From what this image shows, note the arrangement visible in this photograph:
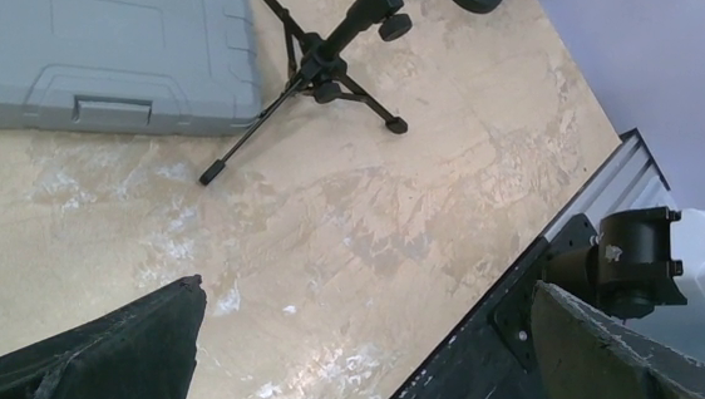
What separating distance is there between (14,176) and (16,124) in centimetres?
3.2

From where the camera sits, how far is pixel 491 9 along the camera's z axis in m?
0.627

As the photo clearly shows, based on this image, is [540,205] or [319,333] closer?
[319,333]

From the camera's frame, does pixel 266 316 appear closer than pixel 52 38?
No

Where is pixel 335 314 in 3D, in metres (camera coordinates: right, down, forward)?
(-0.013, 0.092, 0.432)

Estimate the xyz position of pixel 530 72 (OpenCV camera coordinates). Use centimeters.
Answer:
(21.8, -15.6, 64.5)

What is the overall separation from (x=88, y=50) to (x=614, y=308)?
446 millimetres

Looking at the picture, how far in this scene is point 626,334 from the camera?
0.100 m

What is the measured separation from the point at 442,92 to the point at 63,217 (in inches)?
14.39

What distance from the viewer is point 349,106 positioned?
495mm

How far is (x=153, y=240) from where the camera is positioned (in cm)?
38.1

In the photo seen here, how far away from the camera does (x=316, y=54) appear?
40.1 cm

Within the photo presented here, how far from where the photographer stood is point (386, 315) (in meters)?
0.454

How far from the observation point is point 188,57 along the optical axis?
377 mm

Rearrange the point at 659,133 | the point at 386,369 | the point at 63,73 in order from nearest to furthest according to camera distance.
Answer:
the point at 63,73
the point at 386,369
the point at 659,133

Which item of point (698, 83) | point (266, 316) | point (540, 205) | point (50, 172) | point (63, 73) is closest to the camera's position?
point (63, 73)

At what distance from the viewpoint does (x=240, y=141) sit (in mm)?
408

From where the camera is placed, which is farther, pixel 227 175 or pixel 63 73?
pixel 227 175

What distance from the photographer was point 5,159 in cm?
35.1

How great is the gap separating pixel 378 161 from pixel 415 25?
17.0 cm

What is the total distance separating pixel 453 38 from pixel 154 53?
13.39 inches

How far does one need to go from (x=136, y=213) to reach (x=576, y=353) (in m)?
0.334

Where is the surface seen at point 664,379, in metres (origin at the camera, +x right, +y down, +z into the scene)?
(0.048, 0.028, 0.079)
